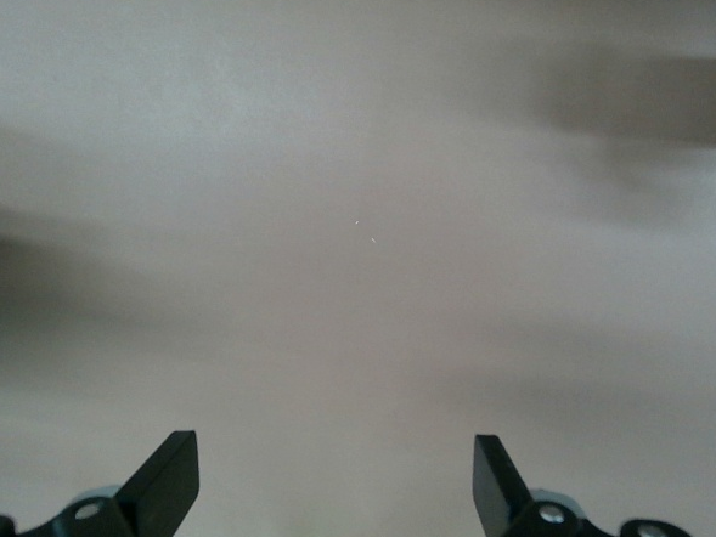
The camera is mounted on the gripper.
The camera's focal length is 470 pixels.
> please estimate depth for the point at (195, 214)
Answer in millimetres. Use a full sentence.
The estimated depth of the point at (195, 214) from the camera is 609 millimetres.
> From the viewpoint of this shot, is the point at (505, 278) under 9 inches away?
No.
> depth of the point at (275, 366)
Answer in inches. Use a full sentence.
The point at (275, 366) is at a depth of 25 inches.
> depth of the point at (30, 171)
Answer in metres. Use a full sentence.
The point at (30, 171) is at a depth of 0.62 metres.
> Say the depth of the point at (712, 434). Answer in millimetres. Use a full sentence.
The point at (712, 434) has a depth from the camera of 597 millimetres.
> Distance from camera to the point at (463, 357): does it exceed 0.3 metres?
Yes.
